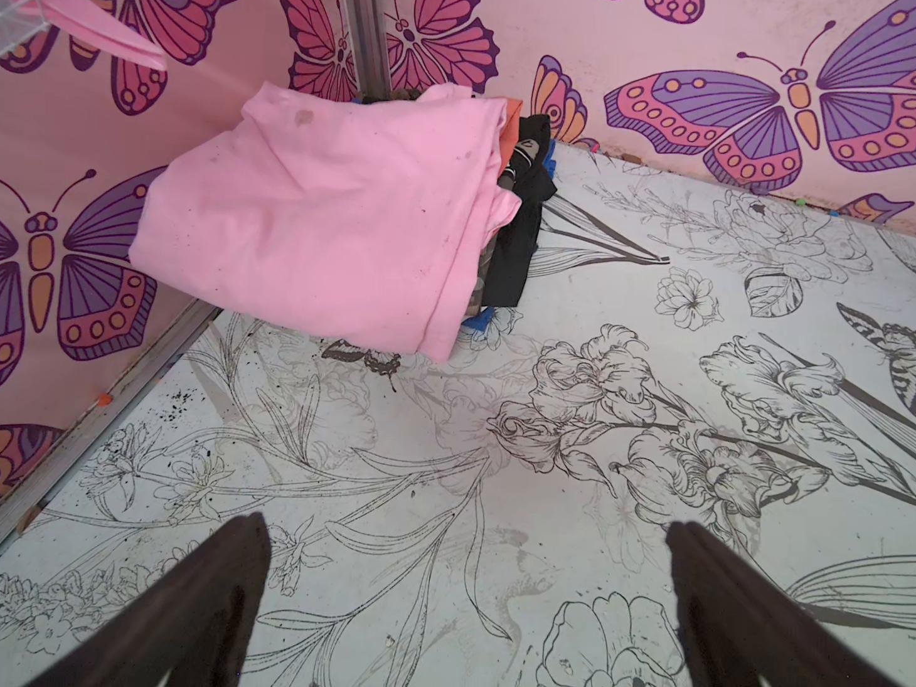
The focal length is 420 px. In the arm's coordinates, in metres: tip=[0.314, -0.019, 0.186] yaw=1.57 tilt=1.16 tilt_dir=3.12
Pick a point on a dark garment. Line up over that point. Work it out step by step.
Dark garment: pixel (534, 186)
Spot straight below the gripper: (453, 619)
Offset right in the picture ≈ 0.067 m
Offset up in the picture ≈ 0.303 m
Picture right, in the arm's axes = (cos(yaw), sin(yaw)) = (cos(1.57), sin(1.57)) = (0.001, 1.000)
Picture up, in the arm's axes = (-sin(yaw), cos(yaw)) = (-1.000, 0.001)
Move = offset right × picture right + offset up × picture up = 0.067 × (0.001, 1.000) + 0.303 × (-1.000, 0.001) = (-0.303, 0.067) m
New position = tip + move = (0.314, -0.019) + (-0.303, 0.067) = (0.011, 0.048) m
Distance to move = √((-0.303)² + 0.067²) = 0.310 m
Already lined up (within 0.02 m)? 0.310 ≥ 0.02, so no
